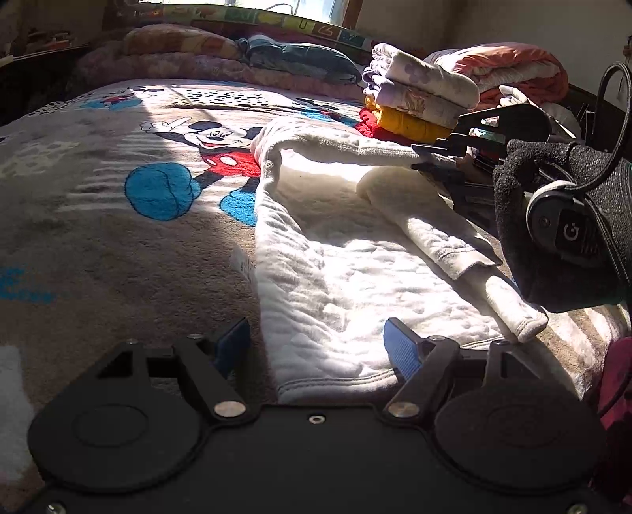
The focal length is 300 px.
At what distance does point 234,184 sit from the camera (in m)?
0.302

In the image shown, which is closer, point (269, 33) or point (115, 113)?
point (115, 113)

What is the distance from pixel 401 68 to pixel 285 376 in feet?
1.904

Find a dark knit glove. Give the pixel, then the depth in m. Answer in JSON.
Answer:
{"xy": [511, 197], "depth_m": 0.131}

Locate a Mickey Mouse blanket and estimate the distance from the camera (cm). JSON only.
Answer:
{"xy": [118, 205], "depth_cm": 22.2}

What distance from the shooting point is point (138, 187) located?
0.829 ft

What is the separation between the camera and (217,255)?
20.5cm

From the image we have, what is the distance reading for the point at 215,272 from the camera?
19.2cm

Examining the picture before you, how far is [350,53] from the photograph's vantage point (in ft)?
5.028

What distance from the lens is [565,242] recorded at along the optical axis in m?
0.103

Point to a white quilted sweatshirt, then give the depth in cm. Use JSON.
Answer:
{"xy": [348, 276], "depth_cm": 21.0}

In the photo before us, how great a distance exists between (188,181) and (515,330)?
1.101ft

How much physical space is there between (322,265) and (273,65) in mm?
1263

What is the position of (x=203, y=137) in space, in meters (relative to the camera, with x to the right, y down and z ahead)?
(-0.176, -0.181, 0.406)

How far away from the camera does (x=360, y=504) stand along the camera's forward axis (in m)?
0.035

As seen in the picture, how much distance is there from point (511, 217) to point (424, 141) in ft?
1.703

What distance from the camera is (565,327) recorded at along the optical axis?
0.821 feet

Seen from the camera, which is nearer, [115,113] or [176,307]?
[176,307]

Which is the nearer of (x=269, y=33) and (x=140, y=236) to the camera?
(x=140, y=236)

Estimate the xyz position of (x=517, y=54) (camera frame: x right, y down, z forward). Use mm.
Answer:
(798, -796, 759)
